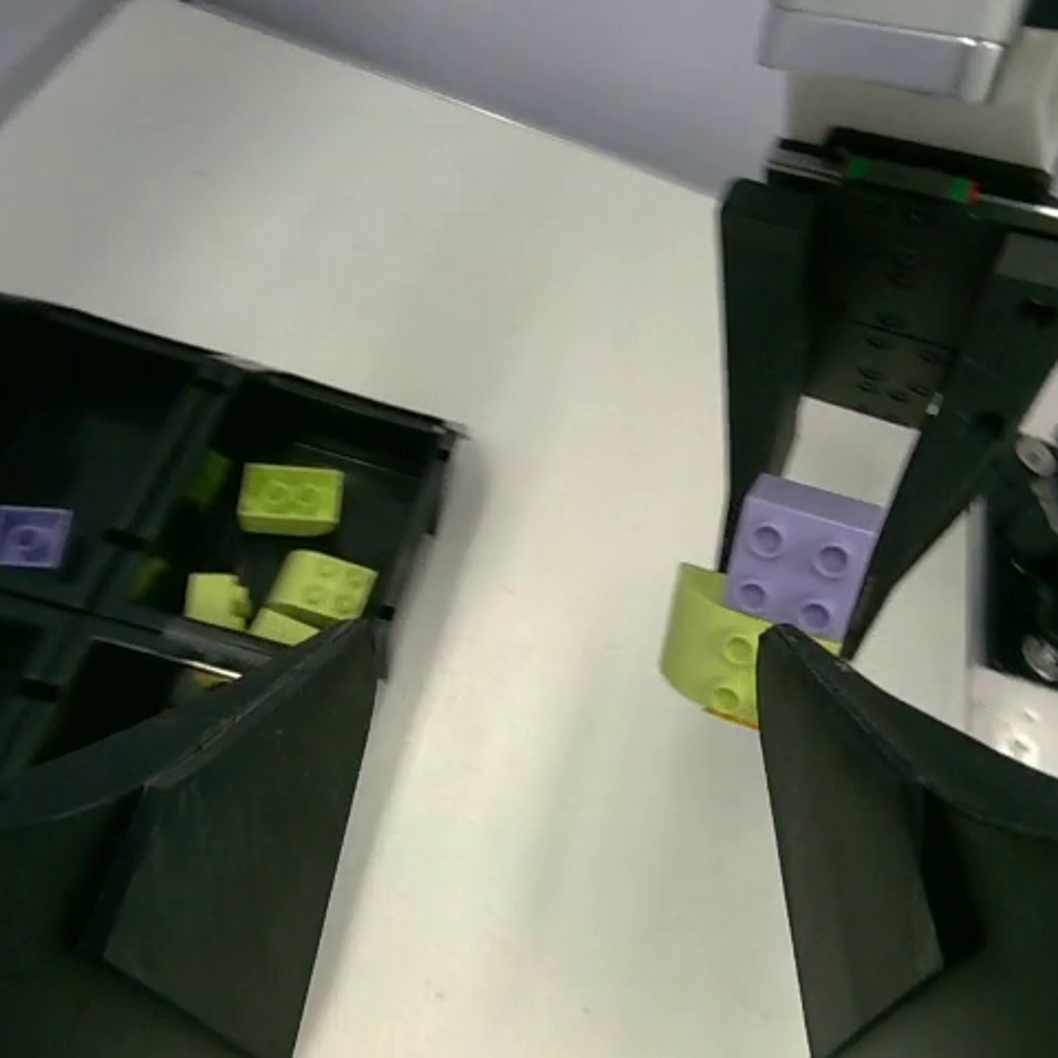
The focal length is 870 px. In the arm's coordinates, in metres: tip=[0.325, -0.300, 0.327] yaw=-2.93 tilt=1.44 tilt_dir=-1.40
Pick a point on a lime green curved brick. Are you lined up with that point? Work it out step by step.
Lime green curved brick: pixel (287, 501)
Spot straight below the gripper: (429, 906)
Gap right in the image ≈ -0.096 m
Gap up in the image ≈ 0.192 m
Image right, in the arm's axes = (cos(yaw), sin(yaw)) = (cos(-2.93), sin(-2.93)) = (-0.978, -0.210)
Image up, in the arm's axes = (-sin(yaw), cos(yaw)) = (0.210, -0.978)
Move = gap right × image right + gap up × image up = -0.096 × (-0.978, -0.210) + 0.192 × (0.210, -0.978) = (0.134, -0.168) m
Goal = tip + move = (0.325, -0.300) + (0.134, -0.168) = (0.459, -0.468) m
Length of the move = √(0.134² + (-0.168)²) = 0.215 m
Lined up (within 0.02 m)? 0.215 ≥ 0.02, so no
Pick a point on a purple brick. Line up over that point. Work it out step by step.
Purple brick: pixel (803, 545)
Spot straight below the gripper: (429, 906)
Gap right in the image ≈ 0.062 m
Gap up in the image ≈ 0.042 m
Image right, in the arm's axes = (cos(yaw), sin(yaw)) = (cos(-2.93), sin(-2.93)) = (-0.978, -0.210)
Image up, in the arm's axes = (-sin(yaw), cos(yaw)) = (0.210, -0.978)
Move = gap right × image right + gap up × image up = 0.062 × (-0.978, -0.210) + 0.042 × (0.210, -0.978) = (-0.052, -0.054) m
Goal = tip + move = (0.325, -0.300) + (-0.052, -0.054) = (0.273, -0.354) m
Length of the move = √((-0.052)² + (-0.054)²) = 0.075 m
Lined up to begin with (within 0.02 m)? 0.075 ≥ 0.02, so no
